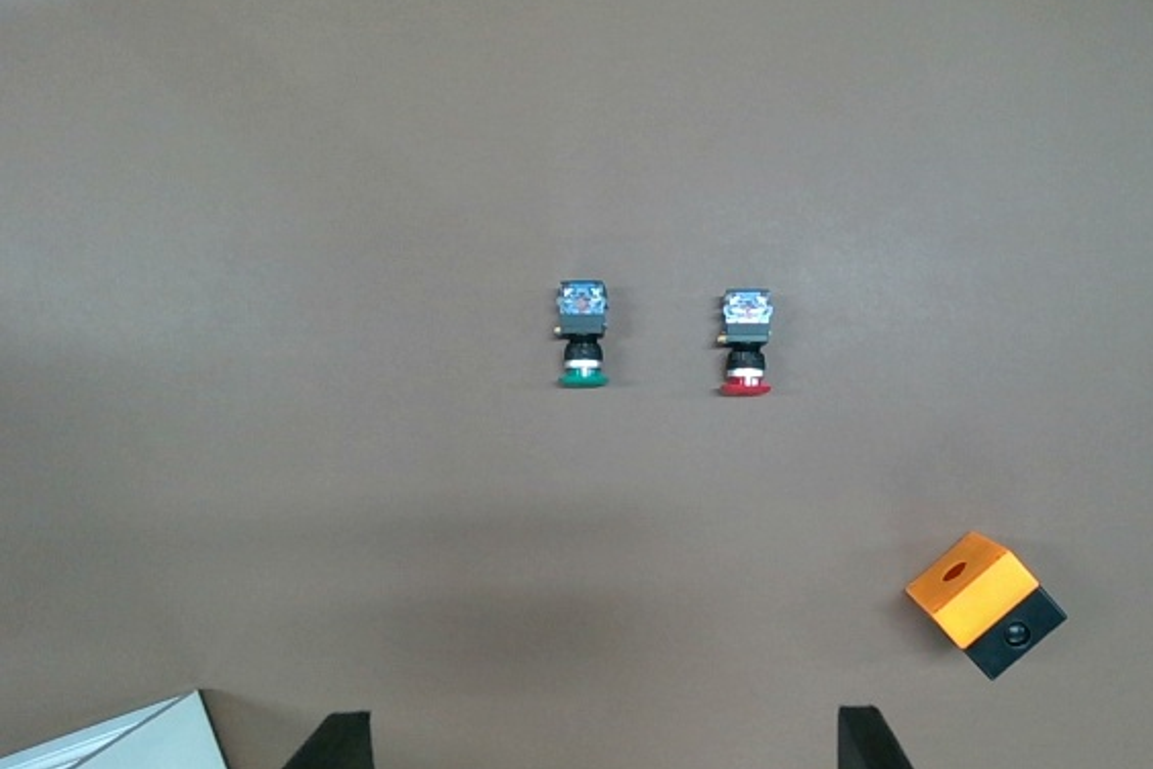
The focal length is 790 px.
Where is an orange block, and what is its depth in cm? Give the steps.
Pixel: (978, 579)
Opposite edges: (934, 620), (1011, 552)
Span in pixels = sqrt((1011 - 934)^2 + (620 - 552)^2) = 103 px
Physical span: about 7.2 cm
Depth = focal length * physical span / span in pixels = 790 * 7.2 / 103 = 55.2 cm
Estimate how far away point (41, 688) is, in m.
0.664
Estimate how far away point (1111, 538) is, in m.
0.626
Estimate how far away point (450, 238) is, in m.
0.624
